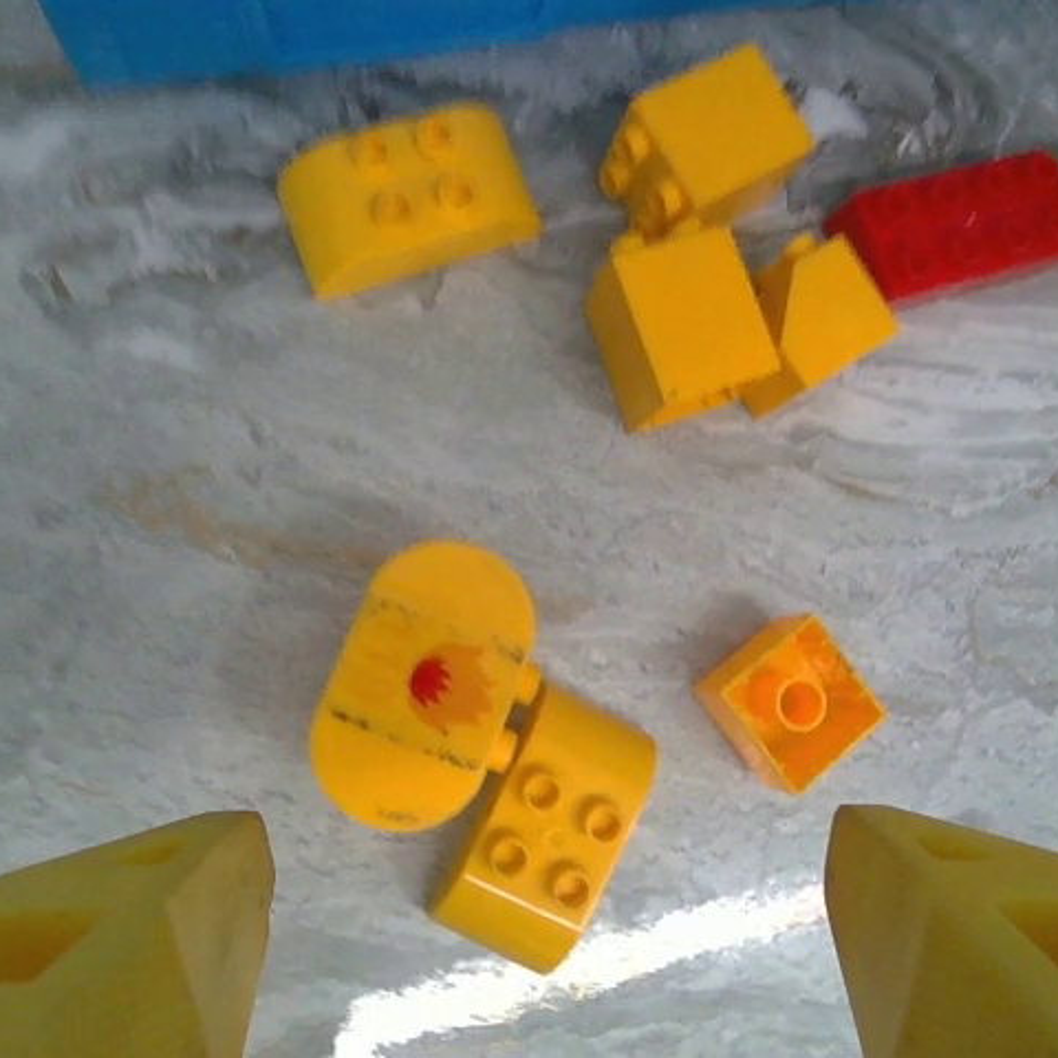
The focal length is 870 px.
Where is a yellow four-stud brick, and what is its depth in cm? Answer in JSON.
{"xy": [545, 823], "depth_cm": 19.8}
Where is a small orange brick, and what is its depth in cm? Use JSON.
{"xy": [787, 702], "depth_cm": 21.6}
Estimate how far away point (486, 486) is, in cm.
22.5
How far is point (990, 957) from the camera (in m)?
0.060
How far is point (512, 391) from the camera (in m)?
0.229
